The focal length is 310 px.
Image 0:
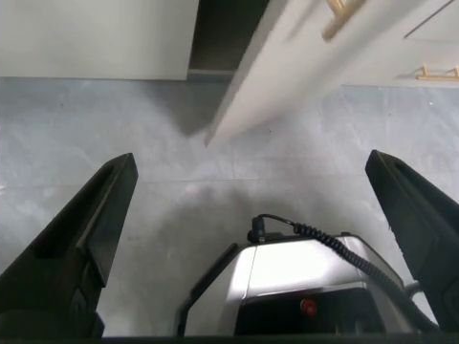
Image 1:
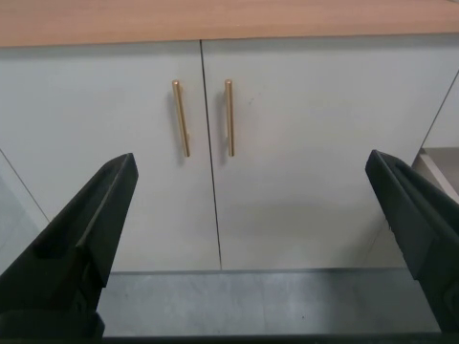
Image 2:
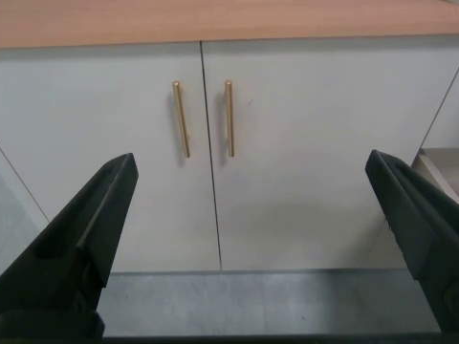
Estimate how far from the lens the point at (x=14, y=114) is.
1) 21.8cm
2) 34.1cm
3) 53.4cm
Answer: 3
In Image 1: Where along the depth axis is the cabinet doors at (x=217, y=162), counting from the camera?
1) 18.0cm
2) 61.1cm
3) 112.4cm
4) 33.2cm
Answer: 2
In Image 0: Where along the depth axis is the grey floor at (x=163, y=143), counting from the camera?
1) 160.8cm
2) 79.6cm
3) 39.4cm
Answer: 2
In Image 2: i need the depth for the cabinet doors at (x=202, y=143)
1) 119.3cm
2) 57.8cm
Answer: 2
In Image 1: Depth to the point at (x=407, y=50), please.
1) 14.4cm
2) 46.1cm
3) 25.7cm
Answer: 2
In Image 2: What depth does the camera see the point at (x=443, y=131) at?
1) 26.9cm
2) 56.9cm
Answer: 2
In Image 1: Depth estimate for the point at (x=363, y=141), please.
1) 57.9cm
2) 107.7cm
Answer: 1
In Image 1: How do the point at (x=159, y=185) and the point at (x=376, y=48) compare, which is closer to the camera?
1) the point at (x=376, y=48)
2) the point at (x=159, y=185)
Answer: 1
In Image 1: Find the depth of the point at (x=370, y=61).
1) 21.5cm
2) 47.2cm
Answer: 2
